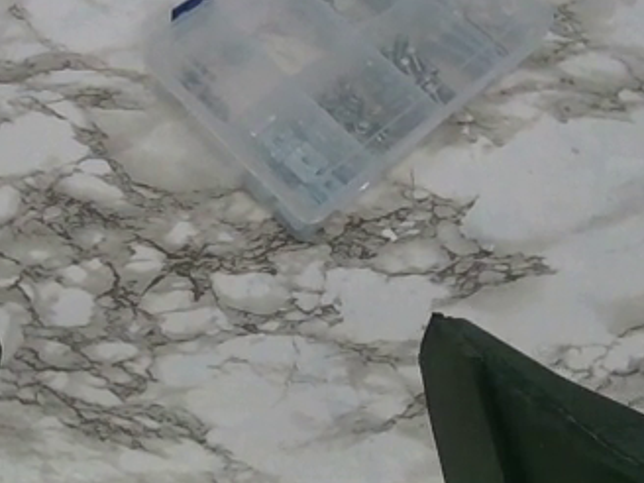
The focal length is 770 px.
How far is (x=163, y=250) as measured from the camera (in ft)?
1.300

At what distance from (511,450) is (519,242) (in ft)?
1.104

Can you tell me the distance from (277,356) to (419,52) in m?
0.182

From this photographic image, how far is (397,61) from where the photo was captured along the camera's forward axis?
0.422 metres

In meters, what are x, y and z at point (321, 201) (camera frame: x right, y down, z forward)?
(-0.001, -0.020, 0.384)

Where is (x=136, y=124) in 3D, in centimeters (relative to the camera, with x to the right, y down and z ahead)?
(-10.5, -6.6, 42.5)

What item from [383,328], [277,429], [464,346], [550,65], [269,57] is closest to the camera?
[464,346]

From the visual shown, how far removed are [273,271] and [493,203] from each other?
13.3cm

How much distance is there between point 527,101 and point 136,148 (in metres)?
0.235

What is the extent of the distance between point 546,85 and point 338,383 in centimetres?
23.4

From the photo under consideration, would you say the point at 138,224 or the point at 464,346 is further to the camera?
the point at 138,224

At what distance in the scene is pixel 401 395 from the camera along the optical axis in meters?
0.386

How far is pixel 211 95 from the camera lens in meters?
0.414

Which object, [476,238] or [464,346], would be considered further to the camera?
[476,238]

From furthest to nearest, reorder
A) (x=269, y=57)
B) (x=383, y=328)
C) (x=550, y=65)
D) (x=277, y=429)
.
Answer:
1. (x=550, y=65)
2. (x=269, y=57)
3. (x=383, y=328)
4. (x=277, y=429)

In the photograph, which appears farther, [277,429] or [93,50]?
[93,50]

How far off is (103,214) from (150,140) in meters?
0.053

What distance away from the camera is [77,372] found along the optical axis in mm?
362

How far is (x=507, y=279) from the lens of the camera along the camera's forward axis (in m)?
0.424

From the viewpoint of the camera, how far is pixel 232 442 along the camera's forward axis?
362 millimetres

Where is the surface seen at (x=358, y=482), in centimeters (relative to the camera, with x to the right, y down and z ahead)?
(1.6, 11.3, 36.5)

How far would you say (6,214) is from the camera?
1.276 ft

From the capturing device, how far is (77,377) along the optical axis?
1.184 ft
